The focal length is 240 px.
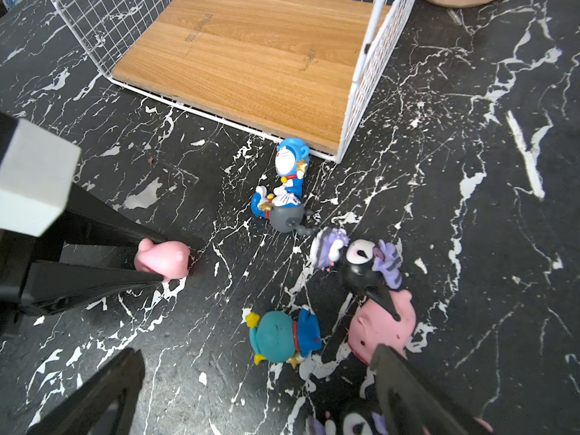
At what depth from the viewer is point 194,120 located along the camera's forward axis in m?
0.26

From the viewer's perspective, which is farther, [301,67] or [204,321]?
[301,67]

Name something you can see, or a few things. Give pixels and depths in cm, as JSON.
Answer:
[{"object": "pink pig", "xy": [384, 328], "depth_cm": 15.6}]

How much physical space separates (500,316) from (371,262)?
0.10 m

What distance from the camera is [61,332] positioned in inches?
6.98

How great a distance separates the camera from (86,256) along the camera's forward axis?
20.1 centimetres

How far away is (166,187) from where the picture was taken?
0.741 feet

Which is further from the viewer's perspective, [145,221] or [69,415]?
[145,221]

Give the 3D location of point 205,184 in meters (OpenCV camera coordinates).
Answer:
(-0.082, -0.029, 0.225)

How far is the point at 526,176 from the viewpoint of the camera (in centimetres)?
22.1

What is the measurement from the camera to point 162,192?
8.80 inches

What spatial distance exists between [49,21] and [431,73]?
0.55 m

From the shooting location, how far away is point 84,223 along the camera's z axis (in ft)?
0.46

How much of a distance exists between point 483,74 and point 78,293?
1.229 feet

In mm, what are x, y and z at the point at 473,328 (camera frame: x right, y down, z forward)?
(121, 70, 180)

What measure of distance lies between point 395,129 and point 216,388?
253 mm

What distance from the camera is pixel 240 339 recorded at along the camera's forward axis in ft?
0.58

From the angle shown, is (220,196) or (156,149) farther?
(156,149)
